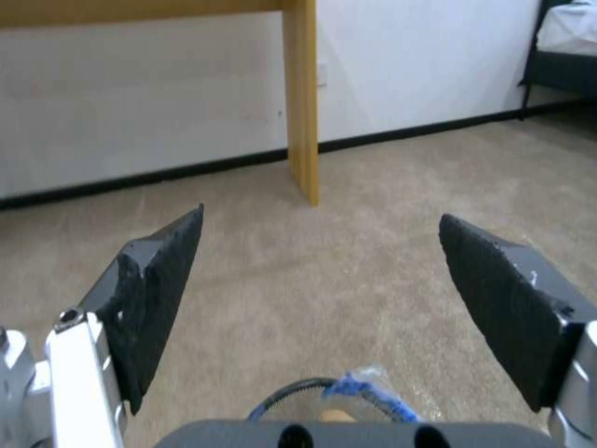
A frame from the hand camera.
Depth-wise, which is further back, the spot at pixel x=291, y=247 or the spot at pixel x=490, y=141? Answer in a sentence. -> It would be the spot at pixel x=490, y=141.
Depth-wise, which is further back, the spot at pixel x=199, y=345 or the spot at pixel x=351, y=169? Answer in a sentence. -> It would be the spot at pixel x=351, y=169.
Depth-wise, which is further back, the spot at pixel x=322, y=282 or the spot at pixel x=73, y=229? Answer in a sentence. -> It would be the spot at pixel x=73, y=229.
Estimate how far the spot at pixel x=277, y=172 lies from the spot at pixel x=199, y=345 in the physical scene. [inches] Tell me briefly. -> Close to 33.4 in.
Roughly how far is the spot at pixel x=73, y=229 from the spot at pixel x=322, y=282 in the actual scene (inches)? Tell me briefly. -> Around 40.0 in, point to point.
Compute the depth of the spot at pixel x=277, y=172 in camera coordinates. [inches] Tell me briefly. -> About 58.3 in from the camera.
